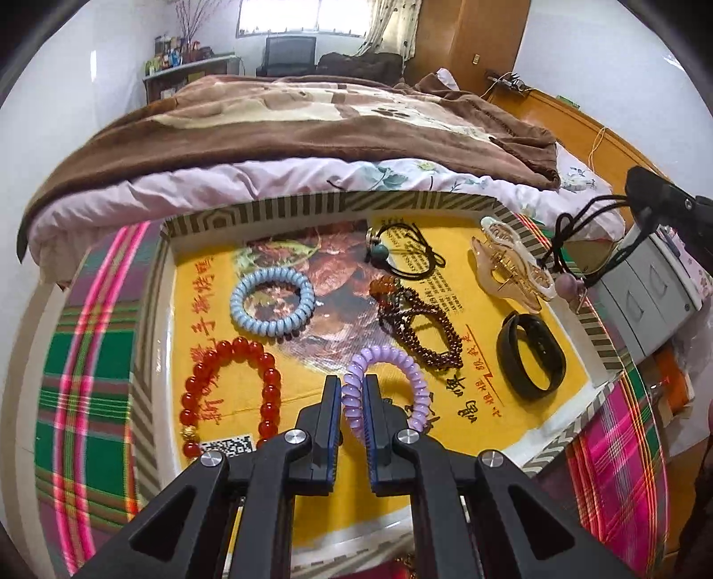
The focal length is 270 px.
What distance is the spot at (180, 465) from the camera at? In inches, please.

4.2

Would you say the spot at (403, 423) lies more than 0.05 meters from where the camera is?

yes

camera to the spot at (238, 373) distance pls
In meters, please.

0.142

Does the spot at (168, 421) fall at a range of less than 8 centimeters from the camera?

no

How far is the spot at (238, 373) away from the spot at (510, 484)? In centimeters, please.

13.9

